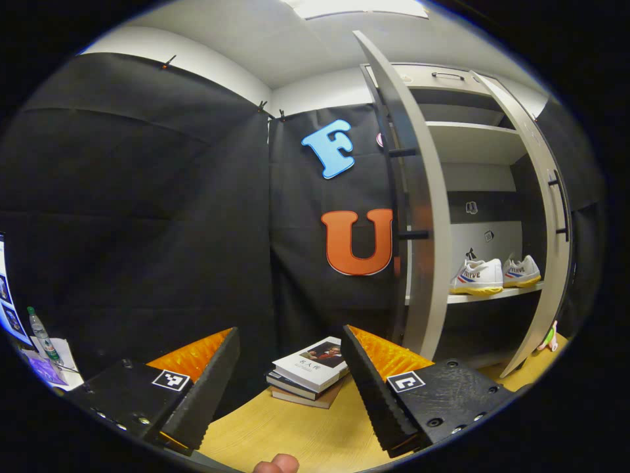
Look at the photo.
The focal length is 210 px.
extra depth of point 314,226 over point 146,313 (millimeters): 452
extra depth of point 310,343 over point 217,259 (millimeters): 183
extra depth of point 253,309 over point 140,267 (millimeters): 357
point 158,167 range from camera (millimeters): 508
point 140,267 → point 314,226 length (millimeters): 699
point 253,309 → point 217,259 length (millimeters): 303
